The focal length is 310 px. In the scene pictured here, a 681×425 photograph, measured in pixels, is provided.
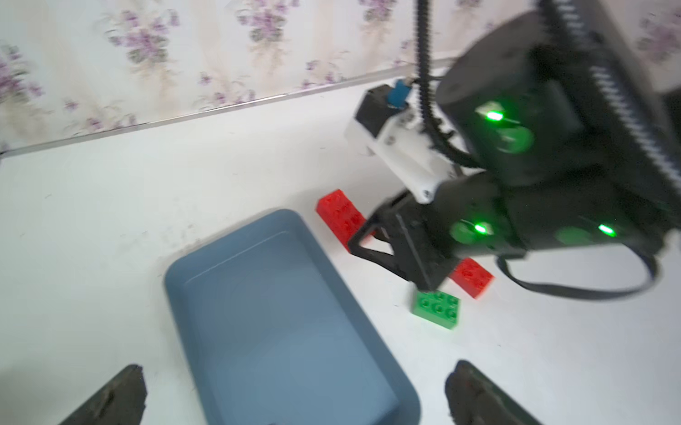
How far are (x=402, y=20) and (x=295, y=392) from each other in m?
0.68

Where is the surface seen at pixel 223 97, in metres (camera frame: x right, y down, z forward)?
(-0.238, -0.220, 0.589)

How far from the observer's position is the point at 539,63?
13.1 cm

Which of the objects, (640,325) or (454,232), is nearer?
(454,232)

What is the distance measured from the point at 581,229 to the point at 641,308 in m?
0.39

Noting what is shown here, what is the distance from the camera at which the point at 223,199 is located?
455 millimetres

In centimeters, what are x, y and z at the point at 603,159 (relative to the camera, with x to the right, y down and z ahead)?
(10.4, -2.1, 13.8)

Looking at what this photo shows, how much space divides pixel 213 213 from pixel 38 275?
0.24m

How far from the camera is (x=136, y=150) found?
0.49 metres

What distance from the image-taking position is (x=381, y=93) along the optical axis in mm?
239

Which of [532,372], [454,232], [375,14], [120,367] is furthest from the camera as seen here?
[375,14]

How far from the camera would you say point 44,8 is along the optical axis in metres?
0.38

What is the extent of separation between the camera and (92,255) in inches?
14.94

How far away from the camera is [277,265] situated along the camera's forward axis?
15.93 inches

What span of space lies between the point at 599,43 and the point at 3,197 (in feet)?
2.22

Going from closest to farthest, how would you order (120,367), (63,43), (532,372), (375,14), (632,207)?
(632,207) < (120,367) < (532,372) < (63,43) < (375,14)

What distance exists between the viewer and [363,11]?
0.61m

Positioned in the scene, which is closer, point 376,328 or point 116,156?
point 376,328

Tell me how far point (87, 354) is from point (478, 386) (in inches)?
16.23

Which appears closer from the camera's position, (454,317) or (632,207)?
(632,207)

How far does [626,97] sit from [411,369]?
1.030 feet

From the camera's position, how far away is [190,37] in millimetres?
492

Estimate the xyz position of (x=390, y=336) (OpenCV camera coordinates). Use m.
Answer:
(0.056, 0.136, 0.378)
